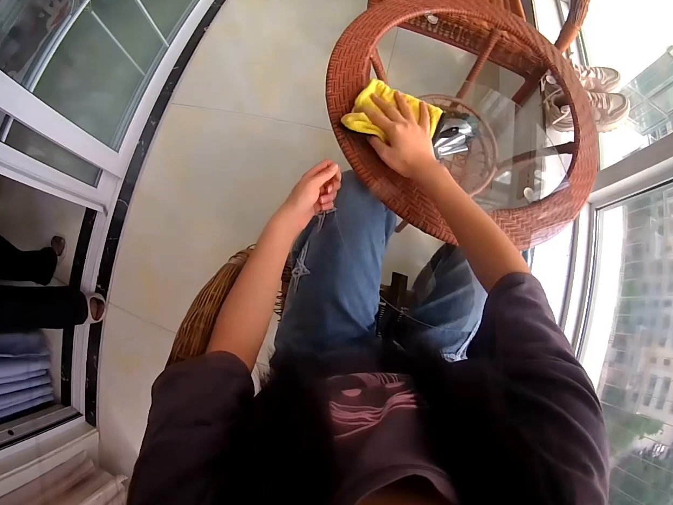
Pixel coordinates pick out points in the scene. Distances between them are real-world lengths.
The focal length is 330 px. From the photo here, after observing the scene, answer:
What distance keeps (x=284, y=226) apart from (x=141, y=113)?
998mm

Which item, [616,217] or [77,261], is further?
[77,261]

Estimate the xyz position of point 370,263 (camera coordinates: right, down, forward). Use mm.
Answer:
(55, 18, 530)

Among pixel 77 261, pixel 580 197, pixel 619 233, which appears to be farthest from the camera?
pixel 77 261

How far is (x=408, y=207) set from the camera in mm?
480

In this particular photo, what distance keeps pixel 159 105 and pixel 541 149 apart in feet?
4.272

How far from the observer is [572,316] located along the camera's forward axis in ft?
2.072

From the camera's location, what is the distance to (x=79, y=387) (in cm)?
90.4

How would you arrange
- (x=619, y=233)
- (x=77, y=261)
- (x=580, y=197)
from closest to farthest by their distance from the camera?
(x=580, y=197) < (x=619, y=233) < (x=77, y=261)

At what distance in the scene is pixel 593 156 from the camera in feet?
1.604

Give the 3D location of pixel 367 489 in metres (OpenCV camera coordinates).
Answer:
(0.015, 0.129, 0.145)

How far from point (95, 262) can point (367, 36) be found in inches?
44.69

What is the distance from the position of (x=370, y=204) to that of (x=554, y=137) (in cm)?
59.5

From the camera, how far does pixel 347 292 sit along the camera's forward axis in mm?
520

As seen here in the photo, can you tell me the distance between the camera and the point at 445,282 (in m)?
0.545

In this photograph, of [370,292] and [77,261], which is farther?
[77,261]

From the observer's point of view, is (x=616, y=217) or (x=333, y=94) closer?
(x=333, y=94)

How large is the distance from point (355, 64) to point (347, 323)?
17.22 inches

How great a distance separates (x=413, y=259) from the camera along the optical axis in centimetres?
126.2

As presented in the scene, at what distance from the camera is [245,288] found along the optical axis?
377 mm

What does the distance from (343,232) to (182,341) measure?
0.285 m

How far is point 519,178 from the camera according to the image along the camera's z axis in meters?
0.780

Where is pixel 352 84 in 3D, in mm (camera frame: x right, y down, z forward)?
(25, -278, 499)
